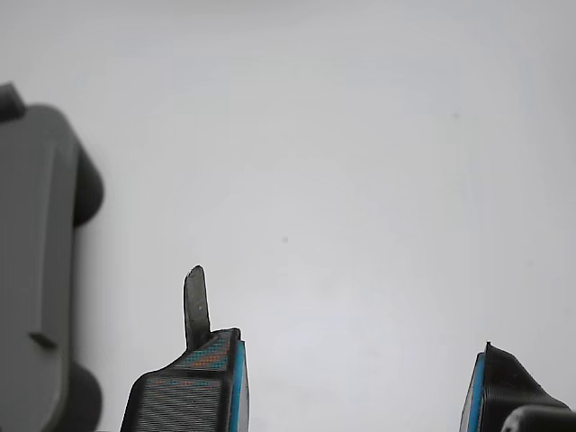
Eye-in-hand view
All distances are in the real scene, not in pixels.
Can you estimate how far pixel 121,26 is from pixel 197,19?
Estimated: 54 millimeters.

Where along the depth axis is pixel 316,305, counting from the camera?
Approximately 292 millimeters.

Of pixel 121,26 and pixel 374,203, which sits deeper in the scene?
It's pixel 121,26.

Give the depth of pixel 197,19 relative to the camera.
377 millimeters.

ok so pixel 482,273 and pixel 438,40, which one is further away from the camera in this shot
Pixel 438,40, by depth.

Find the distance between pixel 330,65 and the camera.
The camera is 353 millimeters from pixel 330,65.

